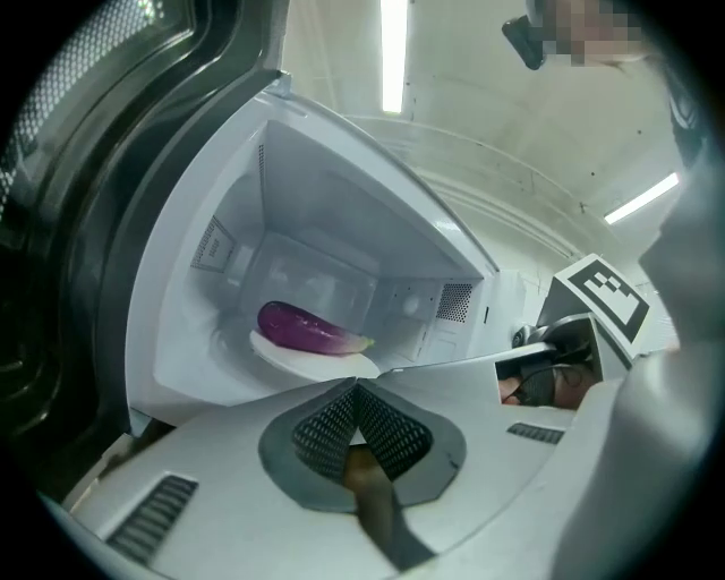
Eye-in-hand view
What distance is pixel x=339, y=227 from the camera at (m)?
0.230m from the camera.
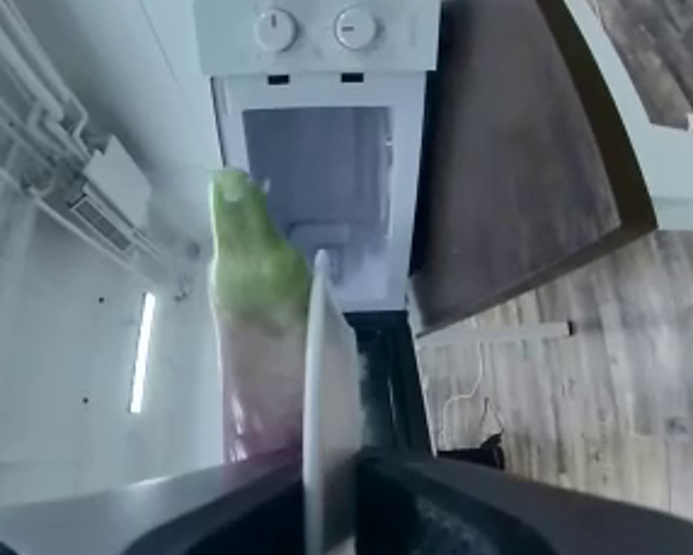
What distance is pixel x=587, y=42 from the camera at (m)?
0.162m from the camera.
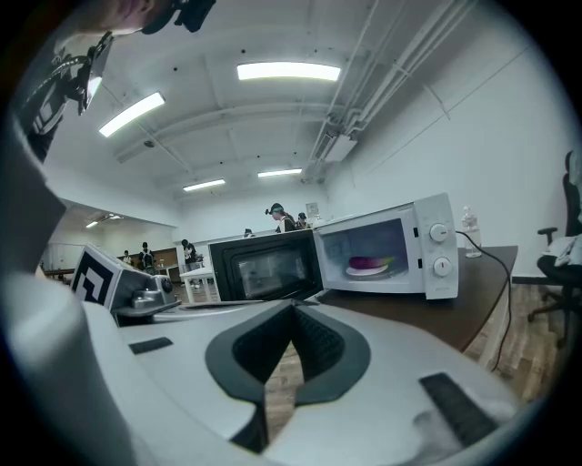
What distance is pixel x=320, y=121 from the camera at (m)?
2.525m from the camera.
